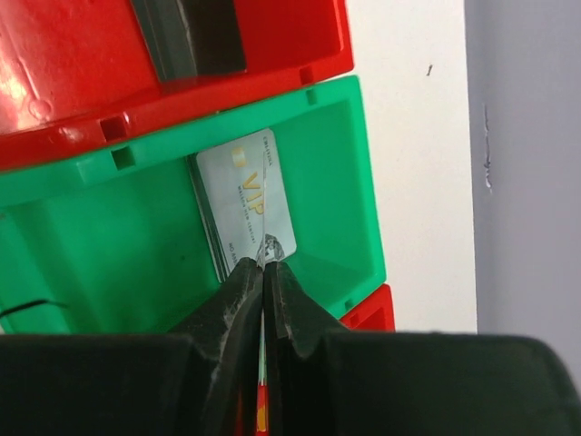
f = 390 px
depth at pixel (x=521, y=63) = 16 inches
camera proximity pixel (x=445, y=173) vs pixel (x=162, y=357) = pixel (x=162, y=357)
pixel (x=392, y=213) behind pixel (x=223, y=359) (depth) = 13 inches
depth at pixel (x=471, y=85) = 17 inches
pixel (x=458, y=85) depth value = 16 inches
